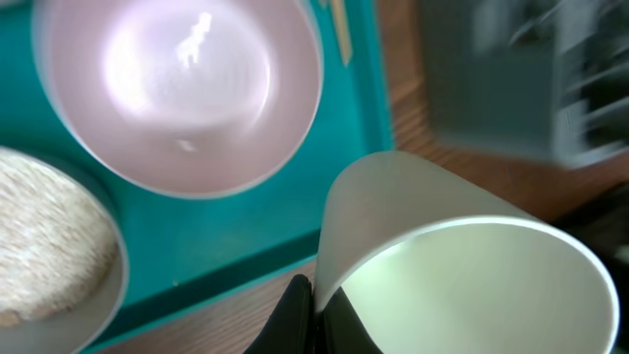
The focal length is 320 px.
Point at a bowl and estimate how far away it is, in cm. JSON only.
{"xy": [182, 80], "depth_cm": 17.9}
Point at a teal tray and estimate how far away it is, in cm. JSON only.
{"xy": [208, 246], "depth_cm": 22.1}
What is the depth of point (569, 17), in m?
0.15
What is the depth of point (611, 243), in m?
0.34
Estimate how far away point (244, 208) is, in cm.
22.2
